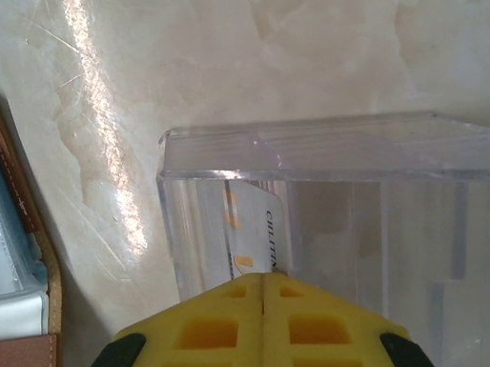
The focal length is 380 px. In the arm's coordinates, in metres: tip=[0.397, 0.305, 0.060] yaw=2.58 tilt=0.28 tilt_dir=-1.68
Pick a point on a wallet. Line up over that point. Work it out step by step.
Wallet: at (31, 356)
Where the gripper would land: (279, 222)
Error right in the picture ≈ -0.098 m
Error up in the picture ≈ -0.057 m
Picture right, in the arm's axes = (cos(yaw), sin(yaw)) = (cos(2.58), sin(2.58)) = (-0.846, 0.533)
Picture up, in the arm's axes = (-sin(yaw), cos(yaw)) = (-0.533, -0.846)
Move = error right × picture right + error up × picture up = -0.098 × (-0.846, 0.533) + (-0.057) × (-0.533, -0.846) = (0.113, -0.004) m
New position = tip + move = (0.397, 0.305) + (0.113, -0.004) = (0.510, 0.301) m
Length of the move = √(0.113² + (-0.004)²) = 0.113 m
Lined up already (within 0.02 m)? 0.113 ≥ 0.02, so no
